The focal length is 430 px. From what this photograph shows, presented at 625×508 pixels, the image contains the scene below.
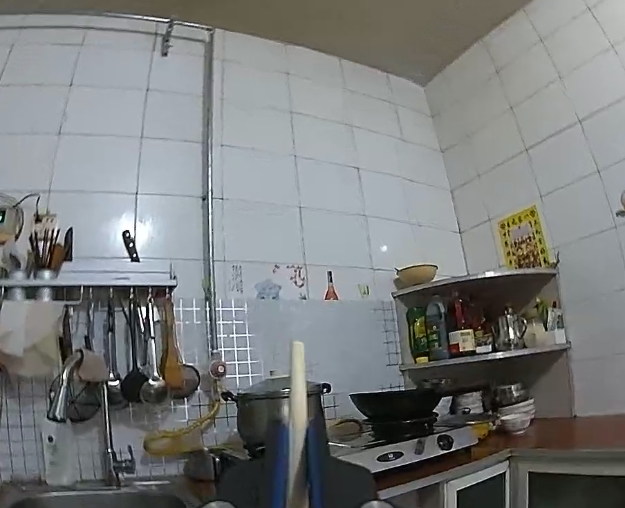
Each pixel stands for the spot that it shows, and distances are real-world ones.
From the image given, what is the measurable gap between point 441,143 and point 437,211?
0.474 meters

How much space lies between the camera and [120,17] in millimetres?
1612

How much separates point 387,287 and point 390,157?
69.6cm

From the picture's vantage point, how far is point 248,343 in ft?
4.744

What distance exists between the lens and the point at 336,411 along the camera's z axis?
1517mm

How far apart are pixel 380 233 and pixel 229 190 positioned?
704 millimetres

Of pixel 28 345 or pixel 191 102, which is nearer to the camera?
pixel 28 345

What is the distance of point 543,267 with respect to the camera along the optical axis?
5.276ft

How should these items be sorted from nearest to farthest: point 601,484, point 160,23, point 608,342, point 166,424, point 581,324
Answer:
point 601,484 < point 166,424 < point 608,342 < point 581,324 < point 160,23

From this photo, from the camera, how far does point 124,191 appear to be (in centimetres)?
141.9

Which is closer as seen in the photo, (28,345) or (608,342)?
(28,345)

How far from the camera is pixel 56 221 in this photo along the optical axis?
1.248 meters

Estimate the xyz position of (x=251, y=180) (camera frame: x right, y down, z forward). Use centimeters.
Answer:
(-24.0, -29.6, 167.7)

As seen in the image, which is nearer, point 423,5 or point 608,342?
point 608,342

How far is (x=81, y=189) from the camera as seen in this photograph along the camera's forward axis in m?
1.347

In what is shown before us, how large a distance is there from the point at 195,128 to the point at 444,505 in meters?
1.598

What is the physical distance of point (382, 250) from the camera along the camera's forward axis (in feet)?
6.185

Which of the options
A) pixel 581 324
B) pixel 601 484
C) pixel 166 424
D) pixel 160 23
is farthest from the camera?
pixel 160 23

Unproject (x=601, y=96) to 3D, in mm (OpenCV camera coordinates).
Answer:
(1237, -733, 1445)

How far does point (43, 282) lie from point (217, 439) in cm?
75.6

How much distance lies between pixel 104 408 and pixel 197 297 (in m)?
0.512

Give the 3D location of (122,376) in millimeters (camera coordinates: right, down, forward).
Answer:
(-568, 352, 1144)

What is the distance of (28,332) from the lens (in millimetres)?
985
